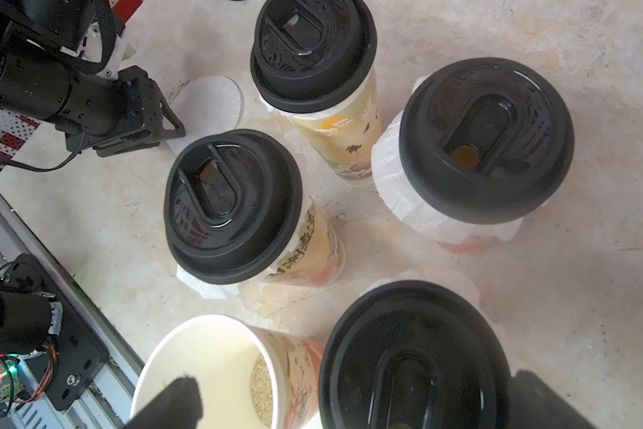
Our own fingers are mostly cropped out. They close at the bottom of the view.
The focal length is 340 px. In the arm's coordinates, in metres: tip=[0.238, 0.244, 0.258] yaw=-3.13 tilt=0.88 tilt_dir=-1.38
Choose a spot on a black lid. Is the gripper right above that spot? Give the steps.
Black lid: pixel (488, 136)
Going straight down, the gripper lands at: (381, 390)
Offset right in the picture ≈ 0.058 m
Offset up in the picture ≈ 0.111 m
Picture right, in the arm's axes = (cos(yaw), sin(yaw)) = (cos(-3.13), sin(-3.13)) = (-1.000, -0.012)
Picture up, in the arm's axes = (-sin(yaw), cos(yaw)) = (0.012, -1.000)
Move = offset right × picture right + offset up × picture up = 0.058 × (-1.000, -0.012) + 0.111 × (0.012, -1.000) = (-0.057, -0.112) m
New position = tip + move = (0.238, 0.244) + (-0.057, -0.112) = (0.181, 0.132) m
Distance to move = √((-0.057)² + (-0.112)²) = 0.126 m
Lined up (within 0.02 m)? 0.126 ≥ 0.02, so no
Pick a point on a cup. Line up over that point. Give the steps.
Cup: pixel (231, 364)
Going straight down, the gripper lands at: (381, 390)
Offset right in the picture ≈ -0.129 m
Offset up in the picture ≈ 0.008 m
Picture right, in the arm's axes = (cos(yaw), sin(yaw)) = (cos(-3.13), sin(-3.13)) = (-1.000, -0.012)
Picture up, in the arm's axes = (-sin(yaw), cos(yaw)) = (0.012, -1.000)
Move = offset right × picture right + offset up × picture up = -0.129 × (-1.000, -0.012) + 0.008 × (0.012, -1.000) = (0.129, -0.006) m
New position = tip + move = (0.238, 0.244) + (0.129, -0.006) = (0.367, 0.238) m
Distance to move = √(0.129² + (-0.006)²) = 0.129 m
Lined up already (within 0.02 m)? 0.129 ≥ 0.02, so no
